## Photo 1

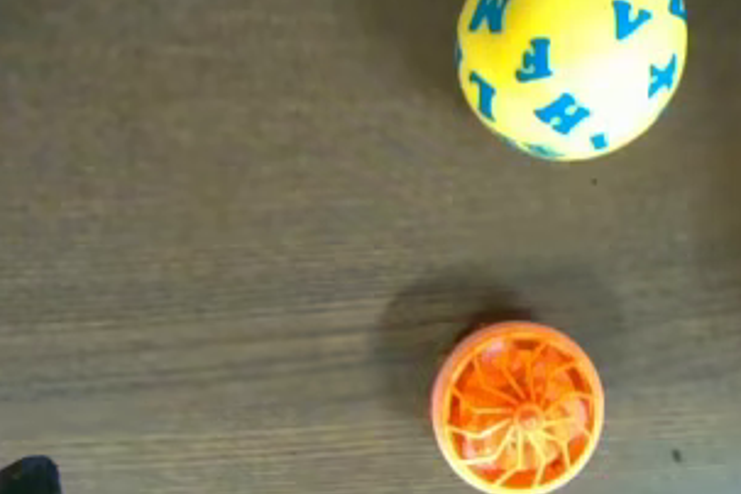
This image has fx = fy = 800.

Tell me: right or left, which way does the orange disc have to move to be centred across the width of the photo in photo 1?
left
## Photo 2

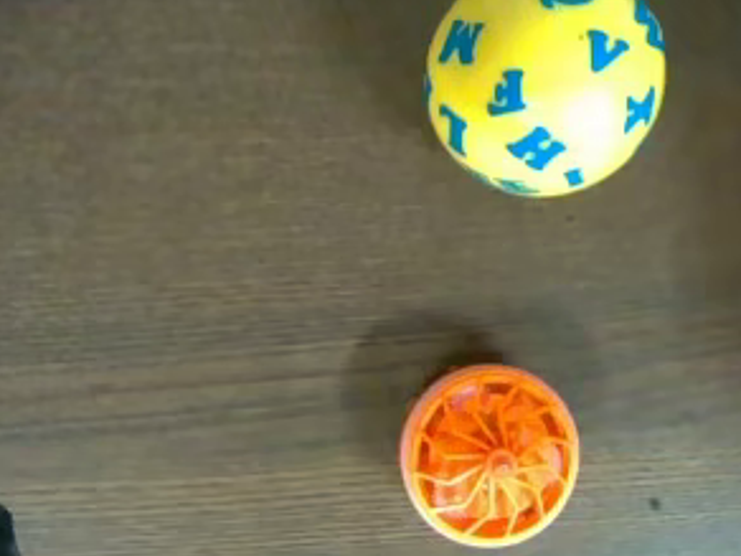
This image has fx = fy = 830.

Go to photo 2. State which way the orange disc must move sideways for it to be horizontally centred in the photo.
left
